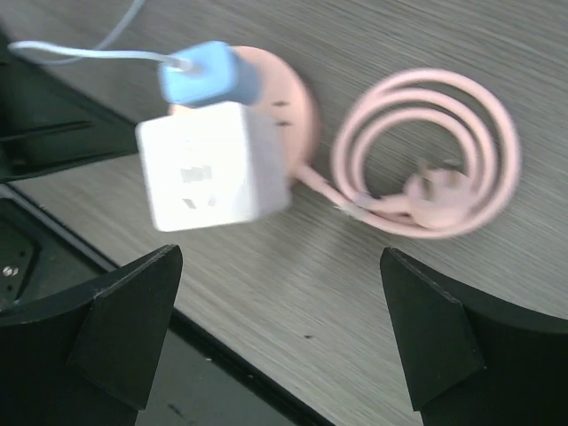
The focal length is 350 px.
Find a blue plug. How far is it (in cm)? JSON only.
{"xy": [224, 77], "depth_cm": 18.3}
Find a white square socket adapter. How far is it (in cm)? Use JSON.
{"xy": [214, 163], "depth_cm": 16.9}
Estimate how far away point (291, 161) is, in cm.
22.0
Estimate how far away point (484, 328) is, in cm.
7.1
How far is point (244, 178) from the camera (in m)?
0.17
